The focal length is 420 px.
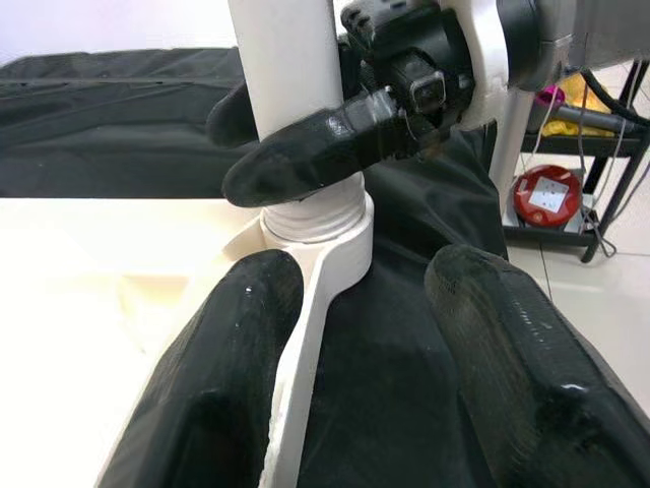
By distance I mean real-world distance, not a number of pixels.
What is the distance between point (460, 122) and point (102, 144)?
0.28 metres

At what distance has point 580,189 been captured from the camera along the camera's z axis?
1.00 meters

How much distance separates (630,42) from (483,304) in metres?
0.14

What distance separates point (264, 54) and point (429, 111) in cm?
5.7

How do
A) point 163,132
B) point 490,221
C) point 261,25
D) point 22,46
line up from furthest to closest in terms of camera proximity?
point 22,46 > point 163,132 > point 490,221 > point 261,25

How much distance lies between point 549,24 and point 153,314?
0.20 meters

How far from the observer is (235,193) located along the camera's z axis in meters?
0.15

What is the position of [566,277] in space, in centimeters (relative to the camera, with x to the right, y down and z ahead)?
(59.6, 9.7, 102.9)

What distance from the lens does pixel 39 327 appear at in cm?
19.1

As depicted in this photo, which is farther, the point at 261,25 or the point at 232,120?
the point at 232,120

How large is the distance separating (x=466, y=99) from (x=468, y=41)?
19 millimetres

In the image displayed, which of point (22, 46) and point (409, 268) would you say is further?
point (22, 46)

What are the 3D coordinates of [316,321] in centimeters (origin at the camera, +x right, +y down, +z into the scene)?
(-0.5, 3.4, 16.8)

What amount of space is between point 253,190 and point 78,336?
0.375 feet

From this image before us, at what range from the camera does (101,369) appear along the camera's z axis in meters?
0.17

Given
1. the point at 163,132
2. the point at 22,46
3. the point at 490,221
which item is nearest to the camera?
the point at 490,221

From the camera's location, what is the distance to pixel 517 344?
0.06 meters

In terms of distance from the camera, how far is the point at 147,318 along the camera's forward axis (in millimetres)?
186

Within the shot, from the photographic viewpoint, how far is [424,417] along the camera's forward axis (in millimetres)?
154

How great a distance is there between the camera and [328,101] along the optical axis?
14.5cm

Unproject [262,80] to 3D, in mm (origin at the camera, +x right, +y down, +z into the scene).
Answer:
(-23, -53, 139)

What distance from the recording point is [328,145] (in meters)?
0.13

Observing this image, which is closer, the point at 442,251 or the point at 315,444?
the point at 442,251
